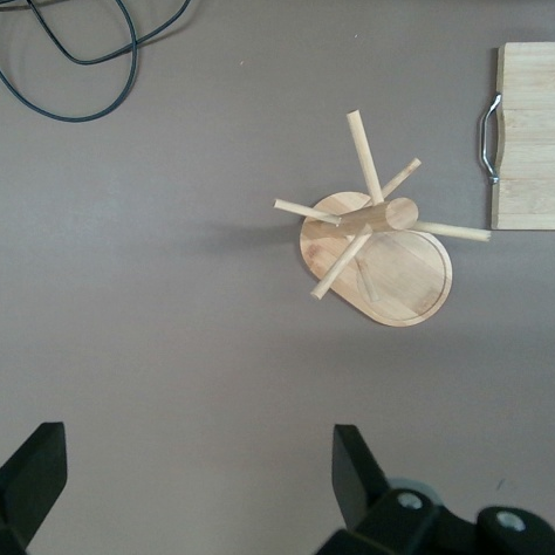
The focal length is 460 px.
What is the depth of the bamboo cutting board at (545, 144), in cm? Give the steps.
Real size ≈ 23.8 cm
Endpoints: (545, 42), (545, 228)
Size in the image = 228 - 42 = 186 px
Distance from the camera = focal length × real size / size in the image = 460 × 23.8 / 186 = 58.9 cm
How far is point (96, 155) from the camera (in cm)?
62.6
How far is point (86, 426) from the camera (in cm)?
65.3
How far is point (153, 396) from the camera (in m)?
0.646
